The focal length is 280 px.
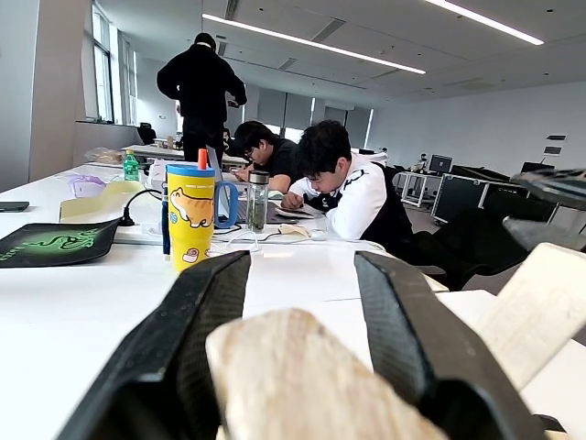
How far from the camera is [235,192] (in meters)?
0.584

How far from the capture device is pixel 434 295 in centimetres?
6.8

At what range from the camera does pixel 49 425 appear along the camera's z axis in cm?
24.6

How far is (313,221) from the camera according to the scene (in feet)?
3.495

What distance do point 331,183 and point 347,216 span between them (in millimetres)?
199

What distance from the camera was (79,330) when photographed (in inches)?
14.61

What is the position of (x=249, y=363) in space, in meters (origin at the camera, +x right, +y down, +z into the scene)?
(-0.011, 0.026, 0.059)

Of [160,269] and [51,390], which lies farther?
[160,269]

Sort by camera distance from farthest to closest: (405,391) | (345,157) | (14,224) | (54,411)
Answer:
(345,157), (14,224), (54,411), (405,391)

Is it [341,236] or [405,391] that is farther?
[341,236]

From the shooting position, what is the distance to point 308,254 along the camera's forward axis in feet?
2.404

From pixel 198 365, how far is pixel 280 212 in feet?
3.354

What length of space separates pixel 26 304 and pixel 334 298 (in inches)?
19.23

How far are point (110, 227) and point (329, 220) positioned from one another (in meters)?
0.661

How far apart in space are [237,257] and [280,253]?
2.061 feet

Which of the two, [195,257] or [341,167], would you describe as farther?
[341,167]

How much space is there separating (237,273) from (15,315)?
19.10 inches

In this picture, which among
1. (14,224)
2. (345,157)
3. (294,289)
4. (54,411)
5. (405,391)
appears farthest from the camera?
(345,157)

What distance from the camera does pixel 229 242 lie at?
2.440 feet

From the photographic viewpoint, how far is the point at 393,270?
0.075 metres

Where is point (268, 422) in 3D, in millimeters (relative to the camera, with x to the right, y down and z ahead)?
(-5, 33, 50)

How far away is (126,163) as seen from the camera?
126.5cm

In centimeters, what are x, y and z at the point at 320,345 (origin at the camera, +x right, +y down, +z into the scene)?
(0.5, 2.5, 6.5)
